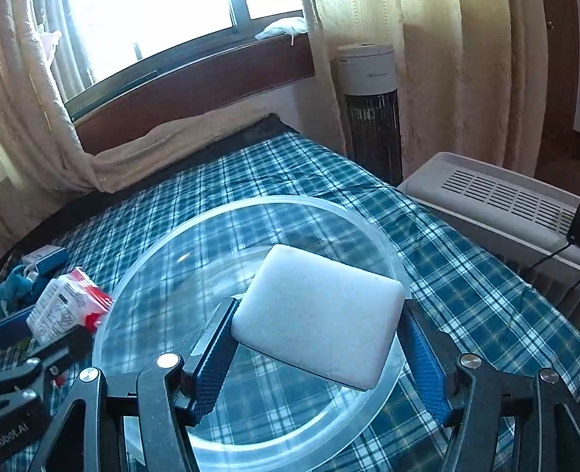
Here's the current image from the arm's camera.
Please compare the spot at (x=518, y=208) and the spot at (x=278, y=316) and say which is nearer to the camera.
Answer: the spot at (x=278, y=316)
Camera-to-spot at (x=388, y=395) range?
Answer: 0.111 m
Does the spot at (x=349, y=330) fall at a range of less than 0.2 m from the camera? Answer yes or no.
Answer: yes
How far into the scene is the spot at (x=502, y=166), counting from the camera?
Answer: 0.829 m
